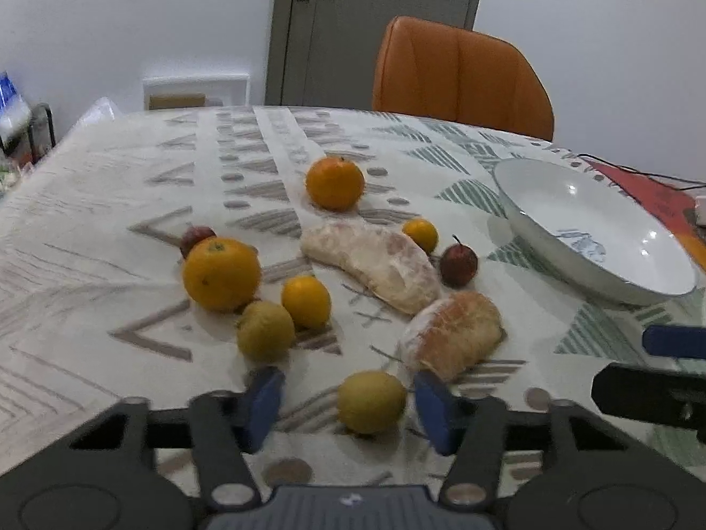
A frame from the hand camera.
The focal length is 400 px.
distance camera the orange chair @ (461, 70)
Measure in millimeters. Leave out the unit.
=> 774
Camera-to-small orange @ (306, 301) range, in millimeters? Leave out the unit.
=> 190
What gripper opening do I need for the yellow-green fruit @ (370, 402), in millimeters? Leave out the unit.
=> 27
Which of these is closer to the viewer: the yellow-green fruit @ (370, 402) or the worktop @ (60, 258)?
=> yellow-green fruit
